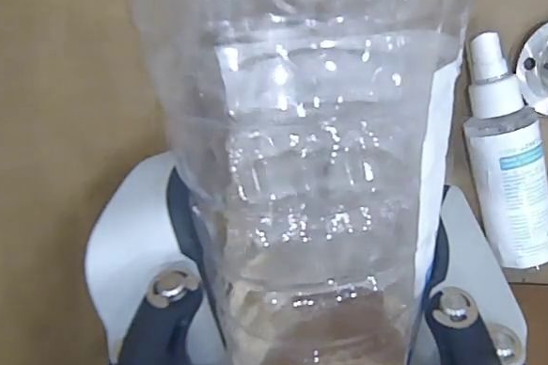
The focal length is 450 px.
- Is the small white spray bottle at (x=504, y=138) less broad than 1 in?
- no
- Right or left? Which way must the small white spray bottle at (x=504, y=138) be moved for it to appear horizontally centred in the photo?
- left
